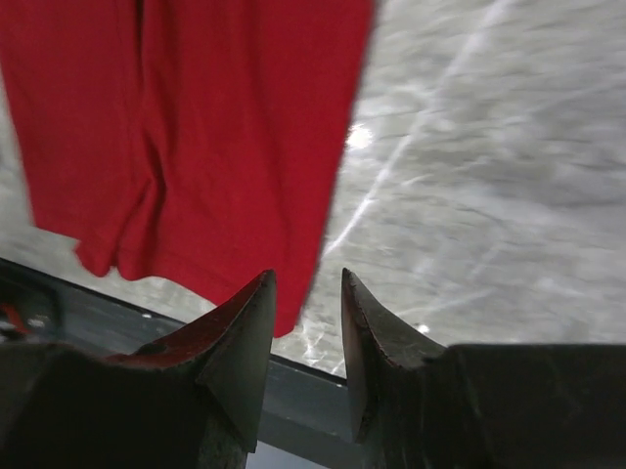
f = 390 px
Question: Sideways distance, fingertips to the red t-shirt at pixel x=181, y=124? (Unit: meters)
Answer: left by 0.081 m

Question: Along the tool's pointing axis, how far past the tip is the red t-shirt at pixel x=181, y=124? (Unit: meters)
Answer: 0.120 m

